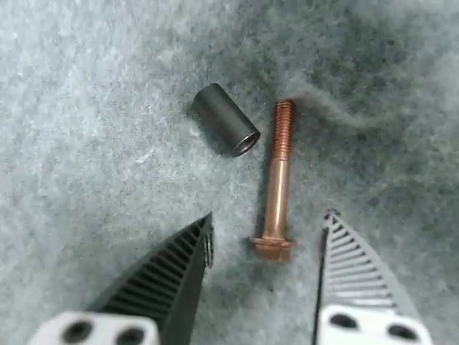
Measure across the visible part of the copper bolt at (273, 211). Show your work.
True size ≈ 6.1 cm
Endpoints: (273, 259), (274, 129)
Apparent size = √((274 − 273)² + (259 − 129)²) = 130 px
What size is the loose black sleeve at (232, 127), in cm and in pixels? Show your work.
True size ≈ 3.6 cm
Endpoints: (200, 91), (250, 148)
Apparent size = √((250 − 200)² + (148 − 91)²) = 76 px
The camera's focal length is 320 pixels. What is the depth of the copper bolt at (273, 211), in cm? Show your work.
Depth = focal length × true size / apparent size = 320 × 6.1 / 130 = 15.0 cm
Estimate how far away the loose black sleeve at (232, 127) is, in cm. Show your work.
Depth = focal length × true size / apparent size = 320 × 3.6 / 76 = 15.2 cm
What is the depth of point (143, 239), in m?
0.173
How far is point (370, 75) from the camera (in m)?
0.146
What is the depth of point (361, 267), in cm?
9.2
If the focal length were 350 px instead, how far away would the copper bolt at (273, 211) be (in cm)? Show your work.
Depth = focal length × true size / apparent size = 350 × 6.1 / 130 = 16.4 cm
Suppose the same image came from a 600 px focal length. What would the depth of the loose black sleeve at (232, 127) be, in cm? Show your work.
Depth = focal length × true size / apparent size = 600 × 3.6 / 76 = 28.4 cm
